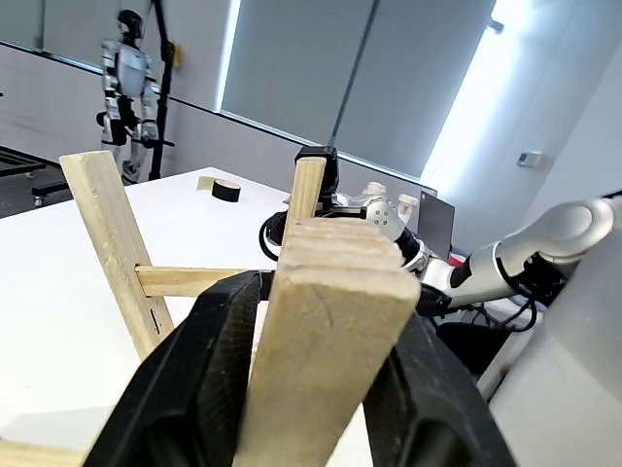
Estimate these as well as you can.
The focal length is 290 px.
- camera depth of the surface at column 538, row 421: 23.4cm
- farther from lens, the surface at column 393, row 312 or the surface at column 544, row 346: the surface at column 544, row 346
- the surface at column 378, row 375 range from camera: 6.9cm
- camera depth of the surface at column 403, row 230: 41.6cm
